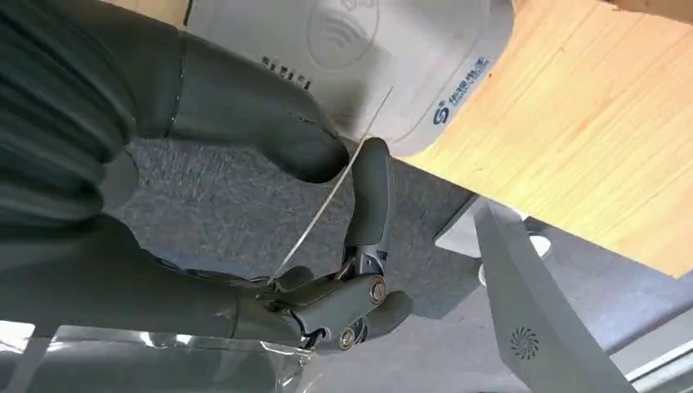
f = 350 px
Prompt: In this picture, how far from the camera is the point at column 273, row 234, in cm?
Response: 144.8 centimeters

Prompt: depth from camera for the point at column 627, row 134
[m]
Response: 0.244 meters

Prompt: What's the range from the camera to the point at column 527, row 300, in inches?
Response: 43.8 inches

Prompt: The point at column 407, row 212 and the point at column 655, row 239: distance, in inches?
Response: 42.1 inches

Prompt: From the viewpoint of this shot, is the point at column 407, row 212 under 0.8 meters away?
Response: no

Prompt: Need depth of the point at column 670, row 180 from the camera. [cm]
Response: 28.7 centimeters

